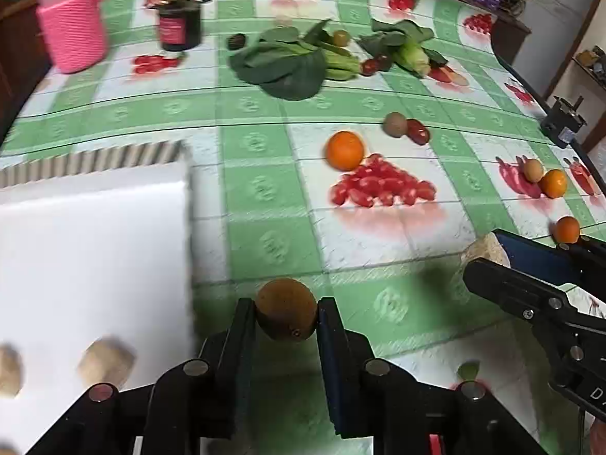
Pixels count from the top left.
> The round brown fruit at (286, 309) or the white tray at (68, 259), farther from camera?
The white tray.
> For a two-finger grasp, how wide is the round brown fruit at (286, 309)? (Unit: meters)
0.022 m.
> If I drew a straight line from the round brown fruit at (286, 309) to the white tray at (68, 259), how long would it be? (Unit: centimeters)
15.9 cm.
